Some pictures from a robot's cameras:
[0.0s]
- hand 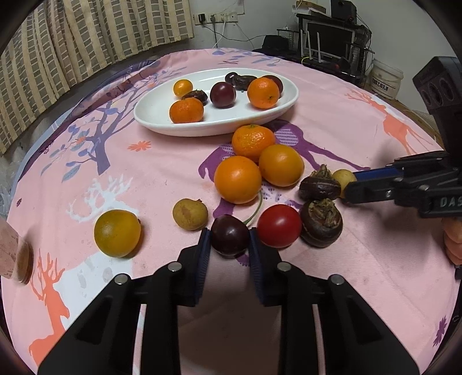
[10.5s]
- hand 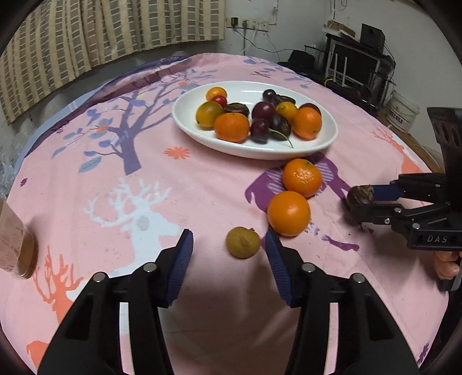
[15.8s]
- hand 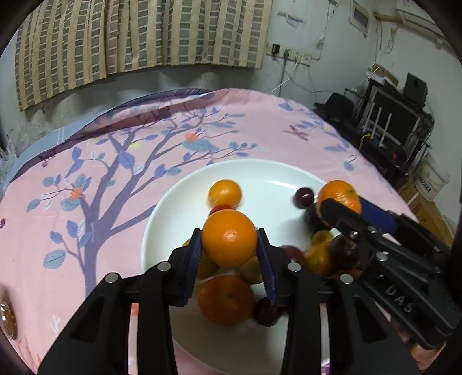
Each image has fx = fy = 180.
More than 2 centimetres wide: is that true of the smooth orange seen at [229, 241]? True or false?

true

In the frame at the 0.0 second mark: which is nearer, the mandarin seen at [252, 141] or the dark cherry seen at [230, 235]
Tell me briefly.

Should be the dark cherry.

